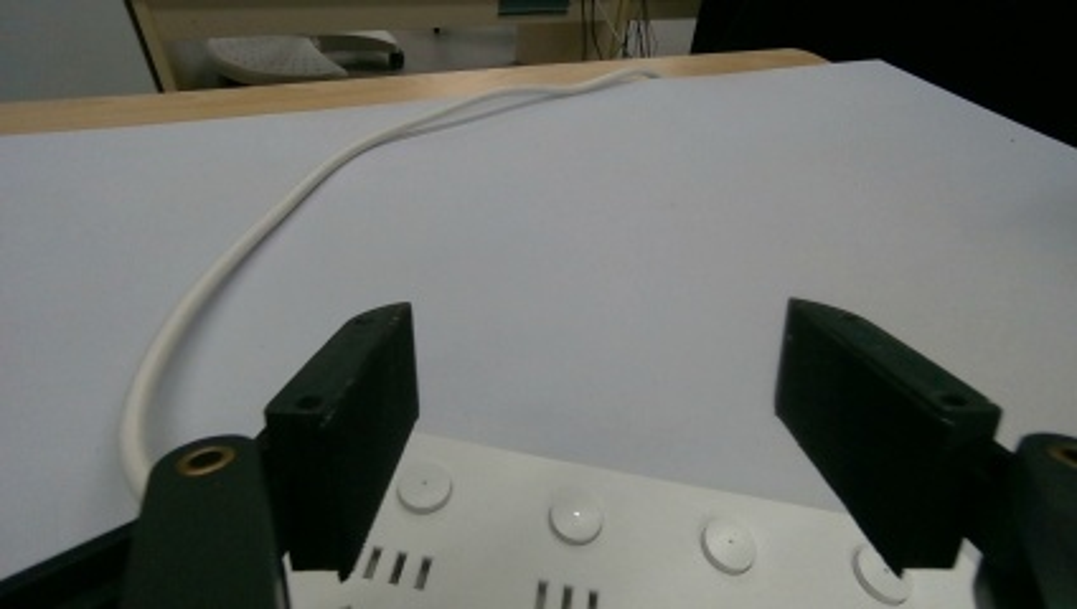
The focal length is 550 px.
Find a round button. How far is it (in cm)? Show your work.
Location: (425, 483)
Endpoints: (424, 463), (424, 513)
Size in pixels = 513 - 463 = 50 px
Actual size ≈ 1.4 cm
Distance = focal length · actual size / size in pixels = 550 · 1.4 / 50 = 15.4 cm
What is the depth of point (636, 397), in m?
0.225
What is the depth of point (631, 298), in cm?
26.9
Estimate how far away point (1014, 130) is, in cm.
50.0
